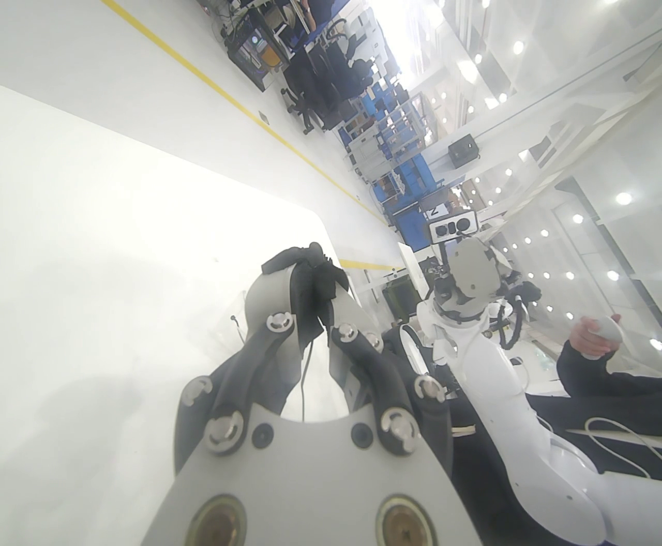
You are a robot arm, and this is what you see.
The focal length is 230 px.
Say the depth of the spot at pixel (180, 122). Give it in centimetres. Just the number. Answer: 146.0
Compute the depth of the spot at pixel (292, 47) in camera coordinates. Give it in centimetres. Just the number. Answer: 331.5
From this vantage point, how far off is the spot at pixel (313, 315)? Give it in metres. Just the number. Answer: 0.128
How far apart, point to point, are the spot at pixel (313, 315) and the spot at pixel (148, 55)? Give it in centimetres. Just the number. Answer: 220.5
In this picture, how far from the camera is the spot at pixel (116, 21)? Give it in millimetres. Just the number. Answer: 1353
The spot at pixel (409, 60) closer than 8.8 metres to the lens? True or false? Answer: True
